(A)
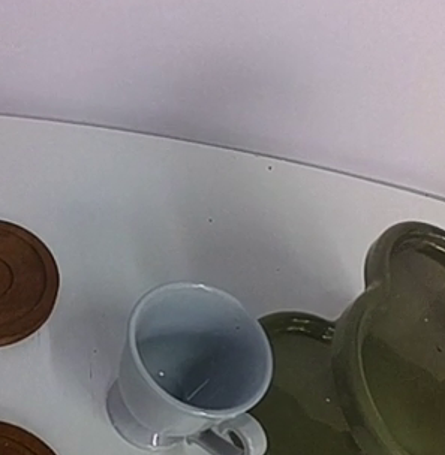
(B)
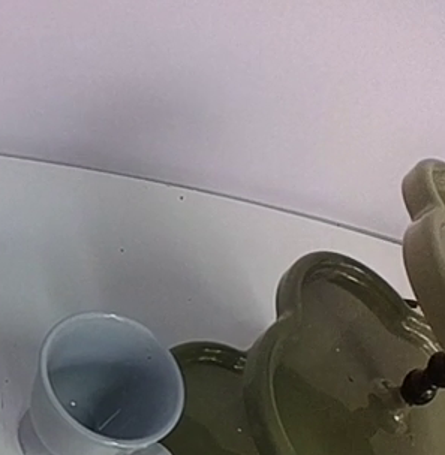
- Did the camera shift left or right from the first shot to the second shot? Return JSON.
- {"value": "right"}
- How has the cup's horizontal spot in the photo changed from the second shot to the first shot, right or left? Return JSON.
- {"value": "right"}
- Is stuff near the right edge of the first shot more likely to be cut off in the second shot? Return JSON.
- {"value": "no"}
